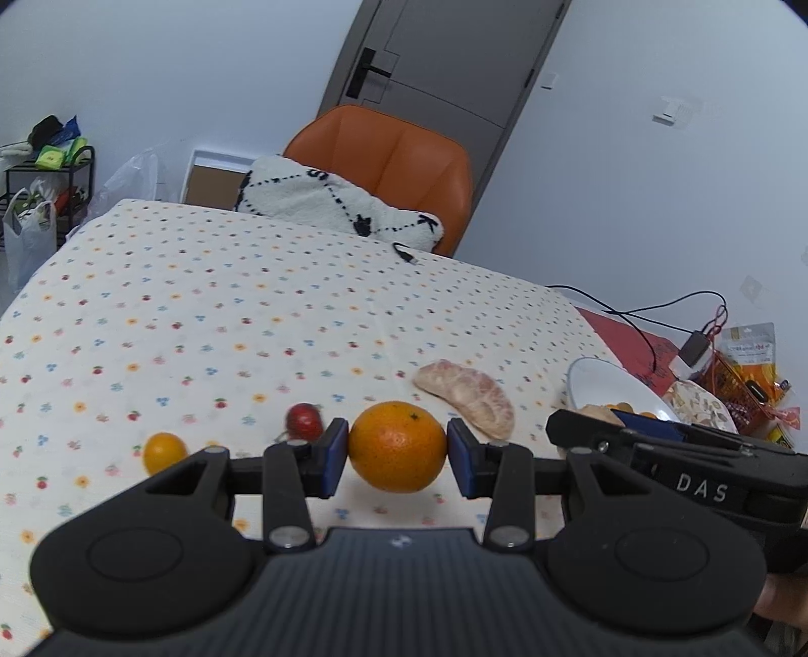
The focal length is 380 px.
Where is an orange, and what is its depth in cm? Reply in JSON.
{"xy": [397, 443], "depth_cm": 13.5}
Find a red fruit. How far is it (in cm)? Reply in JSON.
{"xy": [304, 423], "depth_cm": 20.3}
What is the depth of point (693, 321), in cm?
78.0
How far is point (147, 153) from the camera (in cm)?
109.3
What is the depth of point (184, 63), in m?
1.052
